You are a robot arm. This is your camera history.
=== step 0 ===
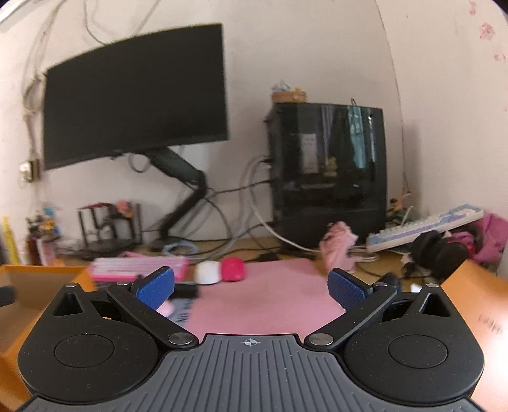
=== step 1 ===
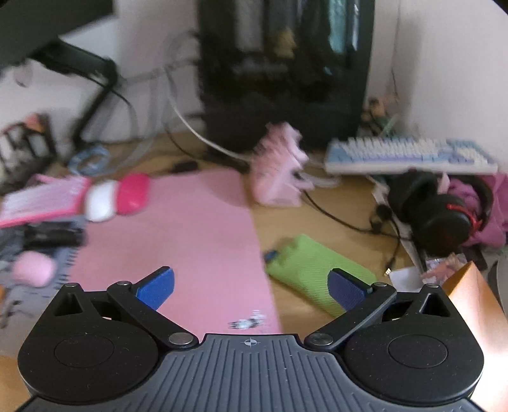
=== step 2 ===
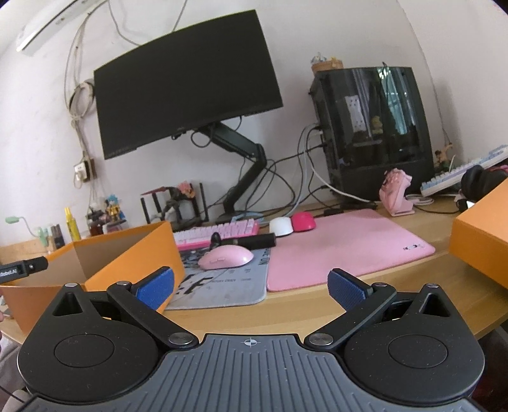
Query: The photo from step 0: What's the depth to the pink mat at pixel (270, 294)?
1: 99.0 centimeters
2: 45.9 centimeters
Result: 2
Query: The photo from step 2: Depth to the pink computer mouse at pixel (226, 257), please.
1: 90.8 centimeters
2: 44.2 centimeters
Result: 2
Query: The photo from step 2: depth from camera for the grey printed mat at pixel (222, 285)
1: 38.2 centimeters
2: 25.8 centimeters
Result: 1
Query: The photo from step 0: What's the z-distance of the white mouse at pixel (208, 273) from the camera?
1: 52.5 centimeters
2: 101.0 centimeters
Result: 1
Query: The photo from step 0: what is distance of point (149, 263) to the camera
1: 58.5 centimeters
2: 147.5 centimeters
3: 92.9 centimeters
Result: 1
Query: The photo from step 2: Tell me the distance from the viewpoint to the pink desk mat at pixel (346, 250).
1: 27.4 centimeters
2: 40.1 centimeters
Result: 2
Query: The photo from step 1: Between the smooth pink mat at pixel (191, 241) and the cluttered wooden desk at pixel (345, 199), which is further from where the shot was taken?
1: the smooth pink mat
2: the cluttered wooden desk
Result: 2
